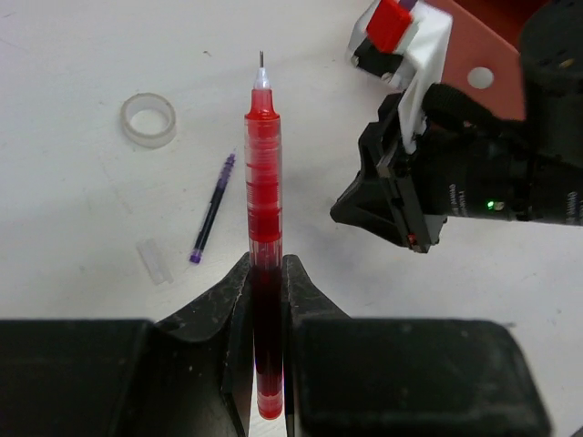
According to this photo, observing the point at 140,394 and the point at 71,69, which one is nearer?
the point at 140,394

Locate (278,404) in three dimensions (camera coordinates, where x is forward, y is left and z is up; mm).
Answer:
(127, 2, -65)

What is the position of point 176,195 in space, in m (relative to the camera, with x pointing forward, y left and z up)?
(0.342, 0.104, 0.026)

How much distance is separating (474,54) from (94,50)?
1.215 ft

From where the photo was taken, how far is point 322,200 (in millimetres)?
376

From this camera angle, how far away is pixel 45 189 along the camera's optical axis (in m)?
0.316

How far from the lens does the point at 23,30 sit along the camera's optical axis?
1.157 ft

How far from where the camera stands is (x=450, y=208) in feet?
0.724

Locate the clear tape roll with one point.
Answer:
[149,119]

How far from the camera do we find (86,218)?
0.318m

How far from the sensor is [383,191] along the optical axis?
23.4 cm

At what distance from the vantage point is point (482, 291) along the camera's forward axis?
0.391 m

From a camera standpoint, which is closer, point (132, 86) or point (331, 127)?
point (132, 86)

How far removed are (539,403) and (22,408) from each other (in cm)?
4.4

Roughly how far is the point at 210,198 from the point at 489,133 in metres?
0.241

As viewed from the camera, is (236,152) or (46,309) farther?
(236,152)

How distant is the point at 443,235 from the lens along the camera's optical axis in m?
0.399

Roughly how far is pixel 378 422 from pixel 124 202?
1.116 feet

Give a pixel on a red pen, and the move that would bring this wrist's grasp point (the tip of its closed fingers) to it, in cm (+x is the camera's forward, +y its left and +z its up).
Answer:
(262, 182), offset (-5.4, 0.0, 2.7)
